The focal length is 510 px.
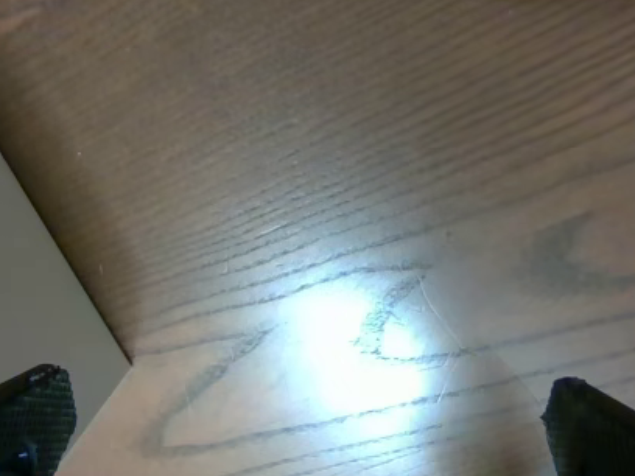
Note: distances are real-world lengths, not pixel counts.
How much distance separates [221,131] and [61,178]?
8.5 cm

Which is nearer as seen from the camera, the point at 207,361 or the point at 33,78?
the point at 33,78

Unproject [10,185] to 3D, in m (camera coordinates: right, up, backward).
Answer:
(-0.148, 0.025, -0.238)

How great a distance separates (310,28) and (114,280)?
158 mm

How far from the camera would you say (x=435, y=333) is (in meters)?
0.254

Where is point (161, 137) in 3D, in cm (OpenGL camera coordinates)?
(-7.3, 4.7, -23.2)

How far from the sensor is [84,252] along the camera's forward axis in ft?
0.838

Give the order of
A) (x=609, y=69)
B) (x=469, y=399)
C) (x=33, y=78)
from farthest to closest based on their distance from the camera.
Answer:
(x=469, y=399), (x=33, y=78), (x=609, y=69)

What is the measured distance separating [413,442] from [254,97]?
198 millimetres

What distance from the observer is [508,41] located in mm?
207

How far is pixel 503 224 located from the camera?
233 millimetres

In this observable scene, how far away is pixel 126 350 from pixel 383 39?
0.673 feet

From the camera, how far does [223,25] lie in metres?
0.214

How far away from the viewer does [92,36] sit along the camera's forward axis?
0.220 m

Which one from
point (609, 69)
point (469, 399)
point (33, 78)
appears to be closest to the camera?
point (609, 69)

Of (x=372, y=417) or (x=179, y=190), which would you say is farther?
(x=372, y=417)

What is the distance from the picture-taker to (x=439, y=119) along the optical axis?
0.720 feet

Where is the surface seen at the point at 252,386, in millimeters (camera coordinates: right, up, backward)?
(-35, -80, -273)

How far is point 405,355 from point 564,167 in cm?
11.7

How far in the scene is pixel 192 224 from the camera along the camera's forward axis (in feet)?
0.806

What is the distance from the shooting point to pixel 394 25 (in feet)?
0.684

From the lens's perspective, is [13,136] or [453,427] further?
[453,427]

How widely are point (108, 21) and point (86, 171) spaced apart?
71 mm
